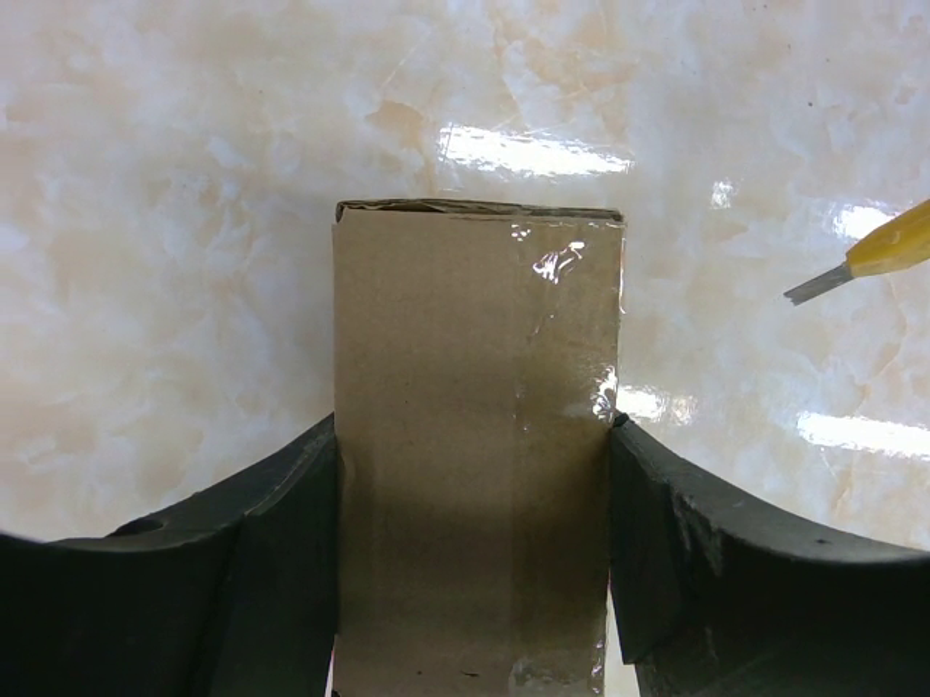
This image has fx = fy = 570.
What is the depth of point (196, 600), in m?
0.063
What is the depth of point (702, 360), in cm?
23.3
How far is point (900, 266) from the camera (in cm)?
12.4
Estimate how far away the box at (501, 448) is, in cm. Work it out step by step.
True span ≈ 5.6 cm
Edges: (340, 448), (605, 448)
Span in the image = 605 - 340 = 265 px
Depth = focal length × true span / span in the image = 570 × 5.6 / 265 = 12.0 cm
